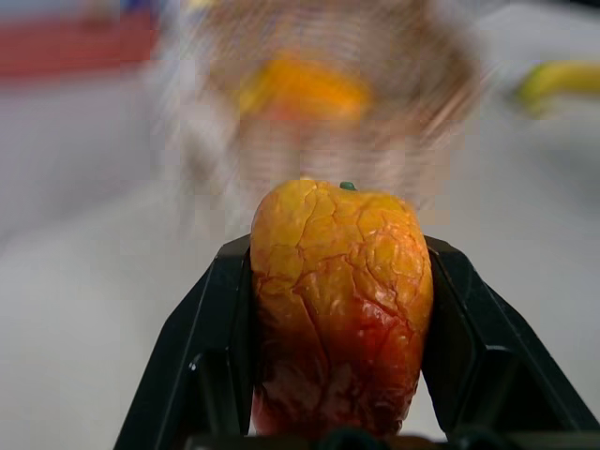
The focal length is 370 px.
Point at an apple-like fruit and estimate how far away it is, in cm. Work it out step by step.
Location: (339, 304)
Opposite edges: (257, 308), (431, 308)
Size in pixels = 431 - 257 = 174 px
Actual size ≈ 3.4 cm
Depth = focal length · actual size / size in pixels = 370 · 3.4 / 174 = 7.2 cm
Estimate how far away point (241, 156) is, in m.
0.181
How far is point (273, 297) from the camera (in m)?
0.071
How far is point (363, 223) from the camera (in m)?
0.073
